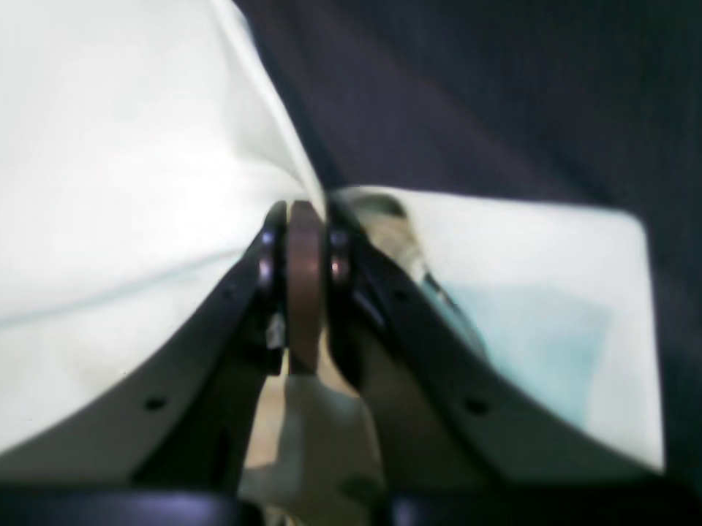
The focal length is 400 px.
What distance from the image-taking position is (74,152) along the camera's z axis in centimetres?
14.0

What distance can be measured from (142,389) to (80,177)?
118 millimetres

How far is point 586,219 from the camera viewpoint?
12.0 centimetres

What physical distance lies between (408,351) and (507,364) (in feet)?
0.182

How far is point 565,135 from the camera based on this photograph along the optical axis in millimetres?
121

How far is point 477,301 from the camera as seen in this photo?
115mm

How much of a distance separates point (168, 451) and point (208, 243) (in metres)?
0.089

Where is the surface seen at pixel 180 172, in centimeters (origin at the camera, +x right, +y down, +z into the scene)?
(-5.9, -3.1, 13.4)

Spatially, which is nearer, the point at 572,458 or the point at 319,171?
the point at 572,458

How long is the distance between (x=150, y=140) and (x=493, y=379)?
132 millimetres

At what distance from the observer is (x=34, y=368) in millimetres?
145

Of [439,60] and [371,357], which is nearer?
[371,357]

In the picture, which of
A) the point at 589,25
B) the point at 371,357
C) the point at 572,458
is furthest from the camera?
the point at 589,25

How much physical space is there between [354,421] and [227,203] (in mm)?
79

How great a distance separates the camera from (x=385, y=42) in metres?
0.131

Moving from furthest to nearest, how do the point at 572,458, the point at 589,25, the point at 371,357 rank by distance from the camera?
the point at 589,25
the point at 371,357
the point at 572,458

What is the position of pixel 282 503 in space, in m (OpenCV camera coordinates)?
(-0.021, 0.074, 0.121)

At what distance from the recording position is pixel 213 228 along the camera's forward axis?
0.130 meters

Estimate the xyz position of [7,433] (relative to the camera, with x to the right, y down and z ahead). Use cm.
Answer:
(-13.7, 6.8, 14.6)

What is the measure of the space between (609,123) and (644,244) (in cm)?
3.5

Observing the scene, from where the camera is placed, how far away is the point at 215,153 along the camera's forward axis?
13.1cm

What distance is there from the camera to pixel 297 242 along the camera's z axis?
0.310ft
